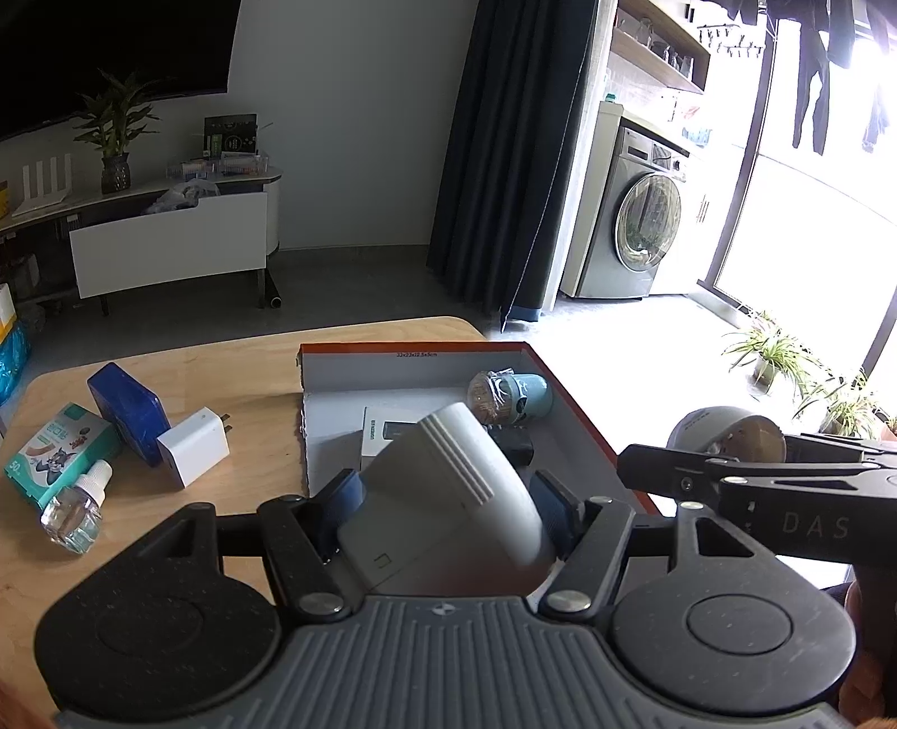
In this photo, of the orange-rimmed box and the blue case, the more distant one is the orange-rimmed box.
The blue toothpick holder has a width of 48 millimeters.
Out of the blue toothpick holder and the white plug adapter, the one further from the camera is the blue toothpick holder.
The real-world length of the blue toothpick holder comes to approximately 79 millimeters.
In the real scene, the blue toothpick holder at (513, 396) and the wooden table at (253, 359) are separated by 272 millimeters, point to point.
